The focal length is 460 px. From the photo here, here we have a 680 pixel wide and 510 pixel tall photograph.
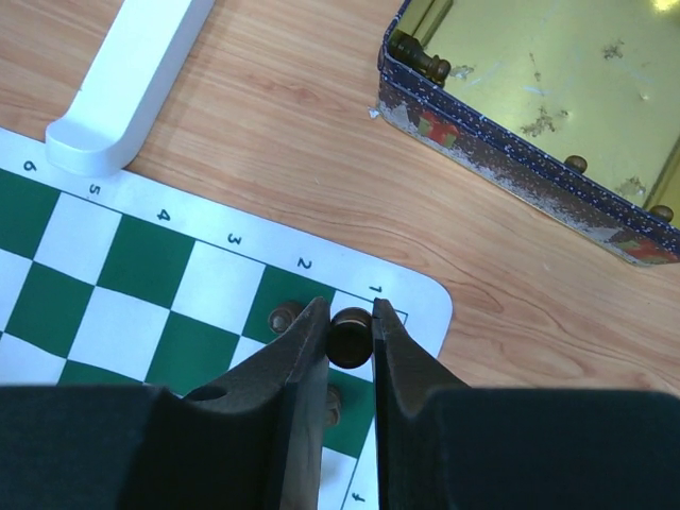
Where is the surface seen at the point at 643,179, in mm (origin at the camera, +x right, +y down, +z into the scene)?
(157, -39, 224)

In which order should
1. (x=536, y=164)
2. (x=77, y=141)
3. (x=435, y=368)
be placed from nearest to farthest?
(x=435, y=368)
(x=536, y=164)
(x=77, y=141)

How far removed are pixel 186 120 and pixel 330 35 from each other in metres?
0.087

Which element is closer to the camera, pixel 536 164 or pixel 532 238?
pixel 536 164

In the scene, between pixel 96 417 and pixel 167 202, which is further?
pixel 167 202

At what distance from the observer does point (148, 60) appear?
0.221 metres

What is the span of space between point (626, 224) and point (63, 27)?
29.2 centimetres

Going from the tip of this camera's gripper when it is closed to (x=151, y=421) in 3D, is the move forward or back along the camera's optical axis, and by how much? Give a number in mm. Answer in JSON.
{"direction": "back", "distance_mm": 115}

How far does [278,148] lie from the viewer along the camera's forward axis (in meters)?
0.236

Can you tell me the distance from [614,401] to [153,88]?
24.0 cm

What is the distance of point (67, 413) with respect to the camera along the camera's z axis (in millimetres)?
34

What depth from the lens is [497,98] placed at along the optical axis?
0.229 m

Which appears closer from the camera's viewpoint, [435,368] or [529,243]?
[435,368]

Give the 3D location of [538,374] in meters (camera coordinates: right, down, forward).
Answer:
(0.100, 0.060, 0.222)

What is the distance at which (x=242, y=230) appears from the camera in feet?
0.761

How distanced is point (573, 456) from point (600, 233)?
0.214 metres

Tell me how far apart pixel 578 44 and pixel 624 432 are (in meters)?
0.259

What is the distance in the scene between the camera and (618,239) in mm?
205

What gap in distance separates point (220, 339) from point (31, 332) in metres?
0.092

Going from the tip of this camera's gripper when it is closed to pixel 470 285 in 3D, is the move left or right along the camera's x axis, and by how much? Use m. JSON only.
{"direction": "right", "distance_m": 0.062}

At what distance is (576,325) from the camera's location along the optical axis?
22.4 cm

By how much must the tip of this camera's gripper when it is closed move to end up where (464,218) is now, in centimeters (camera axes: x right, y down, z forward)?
(6.0, -3.7, 8.0)

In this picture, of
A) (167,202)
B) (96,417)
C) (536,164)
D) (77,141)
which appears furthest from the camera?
(167,202)

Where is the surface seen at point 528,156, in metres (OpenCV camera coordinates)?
(0.078, -0.040, 0.182)

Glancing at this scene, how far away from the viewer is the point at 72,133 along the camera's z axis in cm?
21.4

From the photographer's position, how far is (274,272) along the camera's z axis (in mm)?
230

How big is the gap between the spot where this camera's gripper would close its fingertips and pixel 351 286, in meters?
0.079
